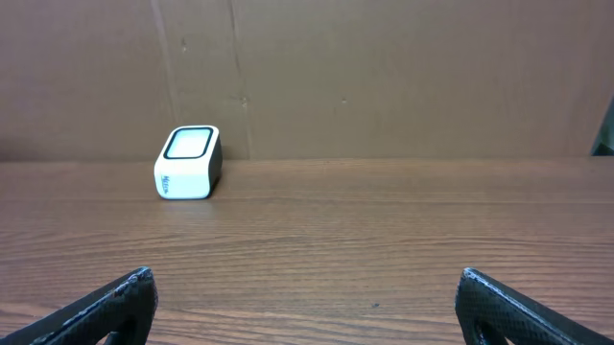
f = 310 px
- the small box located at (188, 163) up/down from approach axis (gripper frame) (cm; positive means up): -12
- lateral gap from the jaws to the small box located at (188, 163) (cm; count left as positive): +19
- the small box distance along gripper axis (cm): 38
